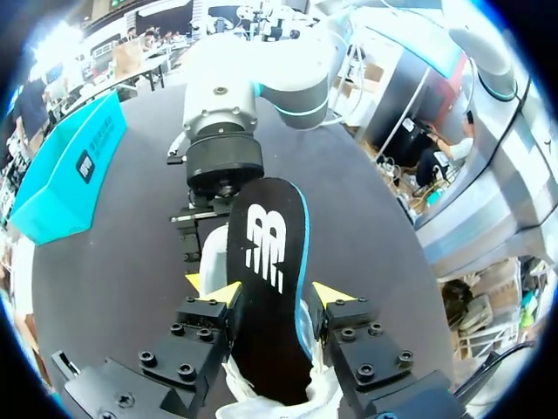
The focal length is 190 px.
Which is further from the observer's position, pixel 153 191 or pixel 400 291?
pixel 153 191

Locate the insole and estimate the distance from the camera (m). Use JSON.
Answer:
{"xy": [266, 262], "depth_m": 0.105}

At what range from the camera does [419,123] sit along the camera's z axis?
1281mm

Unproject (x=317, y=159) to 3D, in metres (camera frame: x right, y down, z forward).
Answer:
(0.086, -0.116, 0.376)

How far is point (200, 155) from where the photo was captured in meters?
0.13

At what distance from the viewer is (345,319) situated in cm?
6.9

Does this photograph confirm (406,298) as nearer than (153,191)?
Yes

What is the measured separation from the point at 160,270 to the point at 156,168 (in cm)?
21.1

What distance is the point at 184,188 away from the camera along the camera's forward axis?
0.29m

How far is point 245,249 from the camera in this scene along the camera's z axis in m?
0.11

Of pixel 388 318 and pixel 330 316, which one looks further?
pixel 388 318

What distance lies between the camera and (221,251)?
0.458 feet

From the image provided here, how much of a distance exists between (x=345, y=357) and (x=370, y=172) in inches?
16.29

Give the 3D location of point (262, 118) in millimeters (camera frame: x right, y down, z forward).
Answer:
(-38, -251, 438)

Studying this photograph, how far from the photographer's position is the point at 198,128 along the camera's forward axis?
0.18m

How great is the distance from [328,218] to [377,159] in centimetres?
172.8

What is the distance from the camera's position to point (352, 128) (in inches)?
69.61

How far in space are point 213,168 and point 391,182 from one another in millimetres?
1871
